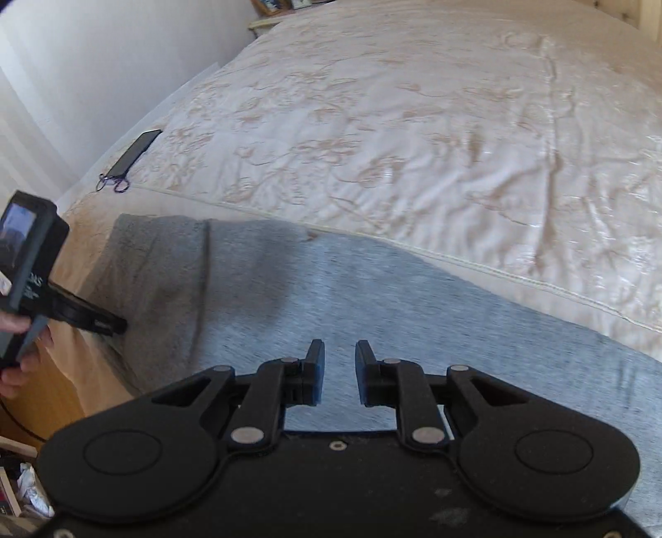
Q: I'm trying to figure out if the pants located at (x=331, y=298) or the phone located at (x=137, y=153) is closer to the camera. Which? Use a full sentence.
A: Between the pants located at (x=331, y=298) and the phone located at (x=137, y=153), the lens is nearest to the pants.
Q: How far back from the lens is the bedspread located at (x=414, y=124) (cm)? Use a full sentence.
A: As far as I can tell, the bedspread located at (x=414, y=124) is 36.7 cm from the camera.
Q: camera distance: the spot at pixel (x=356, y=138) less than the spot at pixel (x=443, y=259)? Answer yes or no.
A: No.
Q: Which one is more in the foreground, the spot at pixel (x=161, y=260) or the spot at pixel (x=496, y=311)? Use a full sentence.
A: Of the two, the spot at pixel (x=161, y=260) and the spot at pixel (x=496, y=311), the one nearest the camera is the spot at pixel (x=496, y=311).
